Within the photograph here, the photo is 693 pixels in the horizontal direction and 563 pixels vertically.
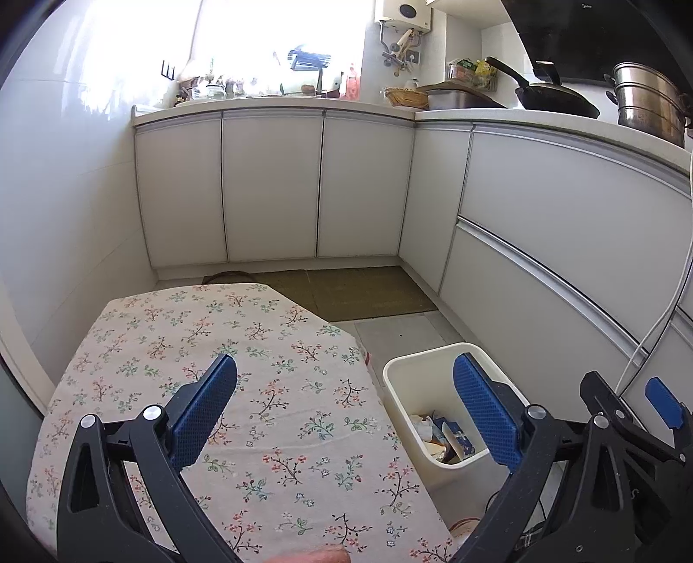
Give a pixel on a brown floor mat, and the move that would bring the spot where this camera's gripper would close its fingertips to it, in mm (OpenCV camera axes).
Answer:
[360,291], offset (60, -1, 1016)

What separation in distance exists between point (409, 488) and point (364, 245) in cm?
107.8

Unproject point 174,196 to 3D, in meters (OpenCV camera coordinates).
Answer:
(-0.702, -0.356, 0.891)

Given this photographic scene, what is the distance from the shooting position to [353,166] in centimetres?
103.3

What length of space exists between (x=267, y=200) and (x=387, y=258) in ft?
2.109

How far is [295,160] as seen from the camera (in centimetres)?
96.6

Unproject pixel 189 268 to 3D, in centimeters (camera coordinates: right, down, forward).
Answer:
(-72.4, -7.0, 108.6)

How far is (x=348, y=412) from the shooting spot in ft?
1.151

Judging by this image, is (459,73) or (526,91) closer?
(526,91)

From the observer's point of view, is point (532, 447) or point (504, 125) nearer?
point (532, 447)

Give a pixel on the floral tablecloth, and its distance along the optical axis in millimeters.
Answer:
(260, 389), 372 millimeters

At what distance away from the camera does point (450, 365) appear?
19.65 inches

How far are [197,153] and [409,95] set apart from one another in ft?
3.061

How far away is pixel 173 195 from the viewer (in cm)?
88.7

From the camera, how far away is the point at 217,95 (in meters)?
1.038

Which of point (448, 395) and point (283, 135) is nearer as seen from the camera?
point (448, 395)

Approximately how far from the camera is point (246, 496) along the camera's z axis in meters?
0.222

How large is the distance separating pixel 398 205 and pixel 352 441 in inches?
41.59

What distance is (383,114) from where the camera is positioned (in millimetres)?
932
